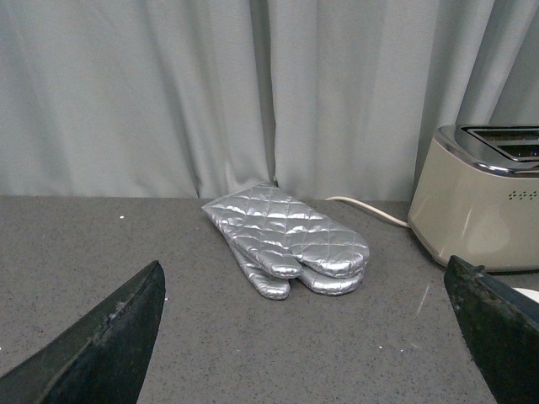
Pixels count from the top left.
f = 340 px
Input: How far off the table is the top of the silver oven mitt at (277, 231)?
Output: Its top is 0.050m up.
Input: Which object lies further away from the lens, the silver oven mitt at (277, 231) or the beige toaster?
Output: The silver oven mitt is further away.
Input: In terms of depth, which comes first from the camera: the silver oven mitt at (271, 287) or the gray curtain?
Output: The silver oven mitt, by the look of it.
